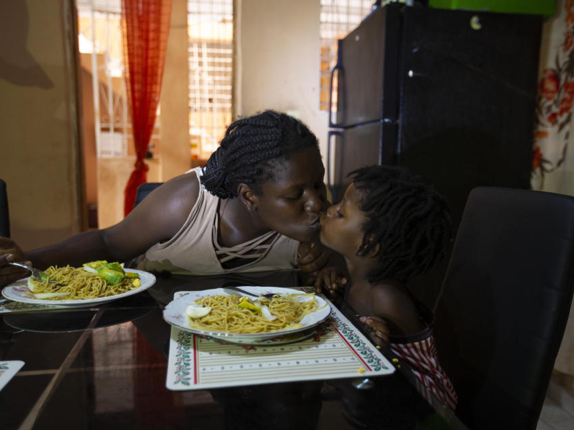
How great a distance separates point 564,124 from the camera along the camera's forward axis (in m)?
2.32

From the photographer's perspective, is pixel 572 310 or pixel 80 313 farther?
pixel 572 310

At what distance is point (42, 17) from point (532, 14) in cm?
320

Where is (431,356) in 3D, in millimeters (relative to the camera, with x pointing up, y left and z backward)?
(-304, -309, -943)

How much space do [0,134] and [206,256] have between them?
2.57 meters

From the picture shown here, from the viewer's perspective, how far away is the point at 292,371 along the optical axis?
66cm

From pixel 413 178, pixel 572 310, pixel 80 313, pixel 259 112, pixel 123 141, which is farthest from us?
pixel 123 141

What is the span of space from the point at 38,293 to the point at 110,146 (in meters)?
4.94

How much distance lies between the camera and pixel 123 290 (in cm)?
107

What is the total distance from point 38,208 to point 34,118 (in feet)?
2.18

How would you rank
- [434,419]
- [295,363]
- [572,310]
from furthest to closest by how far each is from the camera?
[572,310]
[295,363]
[434,419]

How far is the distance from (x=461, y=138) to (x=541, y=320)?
1.80m

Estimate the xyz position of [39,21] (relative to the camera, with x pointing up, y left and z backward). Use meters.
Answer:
(1.39, 1.77, -3.14)

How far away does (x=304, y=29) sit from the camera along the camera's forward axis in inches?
134

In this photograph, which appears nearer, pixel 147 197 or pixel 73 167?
pixel 147 197

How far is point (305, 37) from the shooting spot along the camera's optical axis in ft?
11.2

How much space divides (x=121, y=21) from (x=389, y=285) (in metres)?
3.53

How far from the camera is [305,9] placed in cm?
339

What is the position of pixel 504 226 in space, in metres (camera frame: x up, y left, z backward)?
(-0.03, -0.51, -1.04)

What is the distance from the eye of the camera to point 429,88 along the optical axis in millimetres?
2413

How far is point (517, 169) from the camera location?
255 cm

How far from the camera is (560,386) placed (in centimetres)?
231

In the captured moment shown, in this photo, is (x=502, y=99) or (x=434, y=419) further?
(x=502, y=99)
